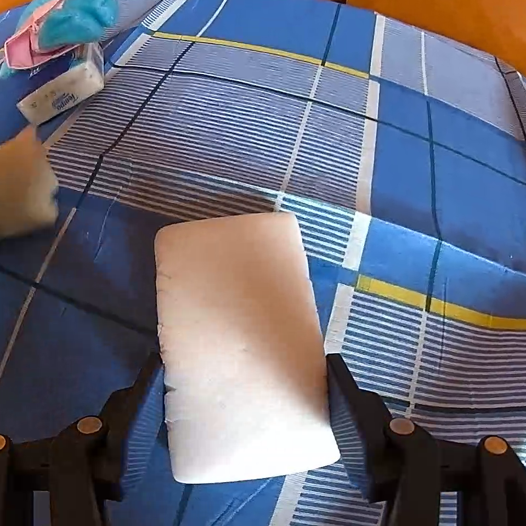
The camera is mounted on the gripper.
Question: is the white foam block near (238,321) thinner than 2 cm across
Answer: no

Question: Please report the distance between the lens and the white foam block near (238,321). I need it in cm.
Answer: 11.0 cm

